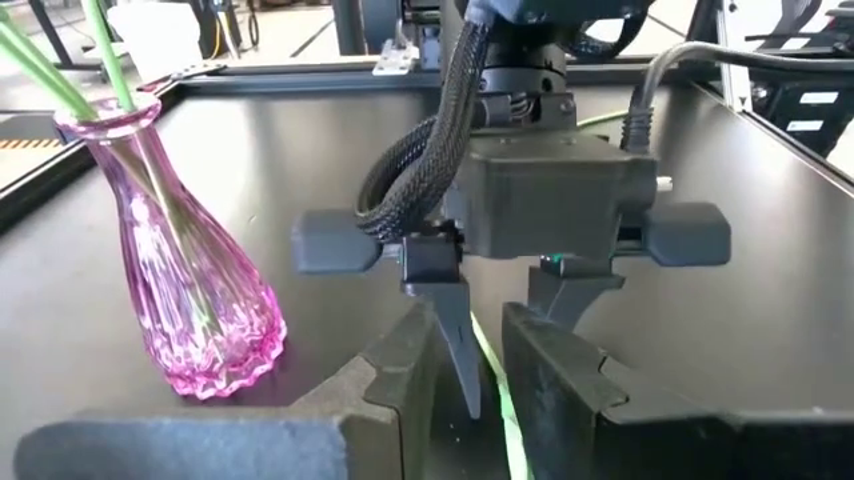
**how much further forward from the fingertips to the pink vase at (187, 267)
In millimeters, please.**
92

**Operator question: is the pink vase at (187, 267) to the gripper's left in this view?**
Yes.

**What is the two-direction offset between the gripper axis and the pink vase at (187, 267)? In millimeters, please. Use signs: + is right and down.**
[-126, 25]

